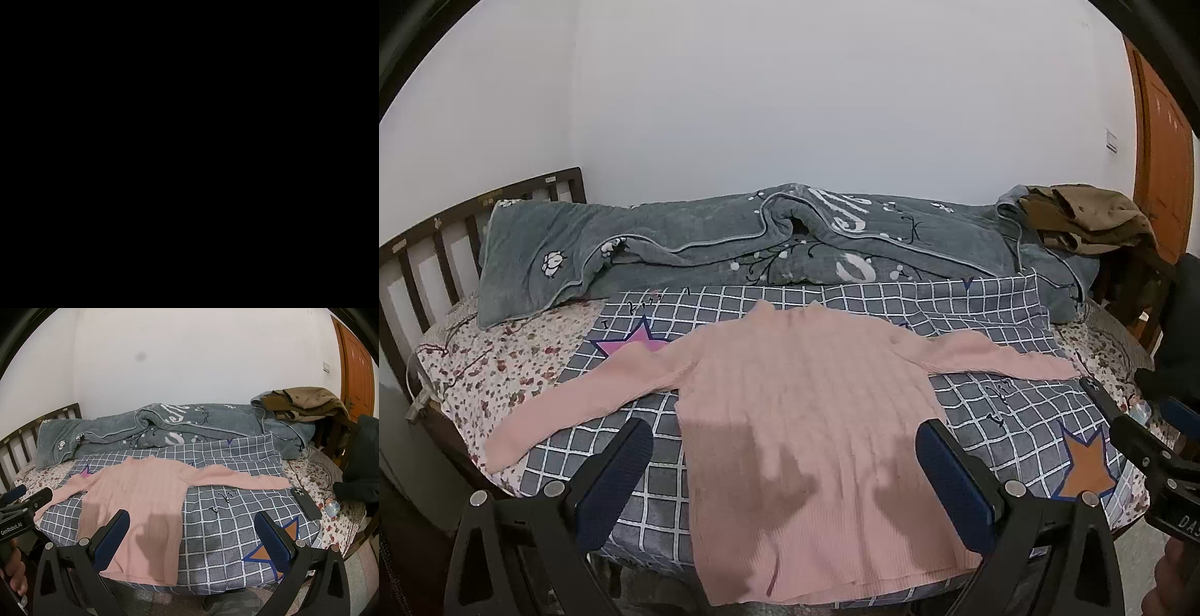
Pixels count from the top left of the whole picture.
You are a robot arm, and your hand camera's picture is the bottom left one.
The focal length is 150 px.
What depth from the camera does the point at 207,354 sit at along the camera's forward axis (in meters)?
0.78

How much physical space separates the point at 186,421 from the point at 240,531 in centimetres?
57.8

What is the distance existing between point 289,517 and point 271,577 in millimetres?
173

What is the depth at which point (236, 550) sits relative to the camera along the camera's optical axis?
0.938 feet

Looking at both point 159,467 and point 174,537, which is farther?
point 159,467

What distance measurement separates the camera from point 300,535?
11.01 inches

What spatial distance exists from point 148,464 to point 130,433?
0.835 ft

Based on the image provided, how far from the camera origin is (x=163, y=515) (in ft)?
1.18

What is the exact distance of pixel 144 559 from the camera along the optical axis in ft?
0.90

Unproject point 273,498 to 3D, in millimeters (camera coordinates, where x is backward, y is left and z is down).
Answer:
(-378, -239, 85)

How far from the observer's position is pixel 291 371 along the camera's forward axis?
0.74m

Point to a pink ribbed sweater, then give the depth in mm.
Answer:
(139, 497), 417 mm

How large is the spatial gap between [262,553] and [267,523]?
260 millimetres

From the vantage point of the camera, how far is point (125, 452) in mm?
676

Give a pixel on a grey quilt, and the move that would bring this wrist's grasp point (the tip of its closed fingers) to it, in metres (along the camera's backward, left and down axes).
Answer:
(154, 426), offset (-0.588, 0.197, -0.261)

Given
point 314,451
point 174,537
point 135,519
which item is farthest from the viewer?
point 314,451

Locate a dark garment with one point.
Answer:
(359, 462)

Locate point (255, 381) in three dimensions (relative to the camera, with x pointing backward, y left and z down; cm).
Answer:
(-84.6, -45.8, -63.2)

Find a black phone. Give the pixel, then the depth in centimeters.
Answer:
(305, 503), 35.6 centimeters

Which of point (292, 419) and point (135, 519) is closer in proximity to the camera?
point (135, 519)

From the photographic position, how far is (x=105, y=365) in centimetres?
80.9

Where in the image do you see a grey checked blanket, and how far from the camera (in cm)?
(232, 521), 33.5 cm
